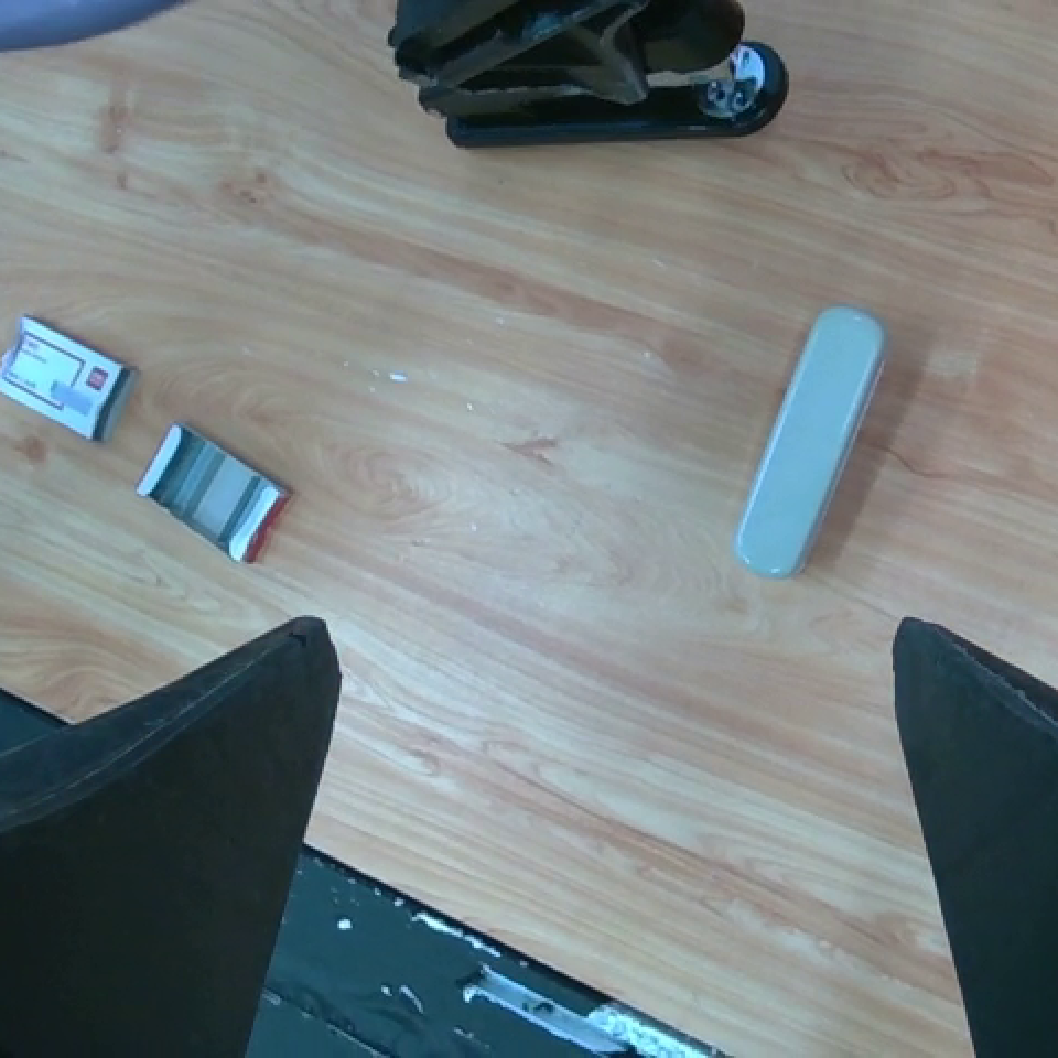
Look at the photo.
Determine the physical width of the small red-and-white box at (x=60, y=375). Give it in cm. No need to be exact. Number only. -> 4
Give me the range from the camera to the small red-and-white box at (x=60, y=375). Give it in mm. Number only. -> 457
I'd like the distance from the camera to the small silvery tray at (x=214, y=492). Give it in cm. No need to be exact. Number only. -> 44
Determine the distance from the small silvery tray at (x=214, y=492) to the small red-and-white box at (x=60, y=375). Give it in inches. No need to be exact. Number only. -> 4
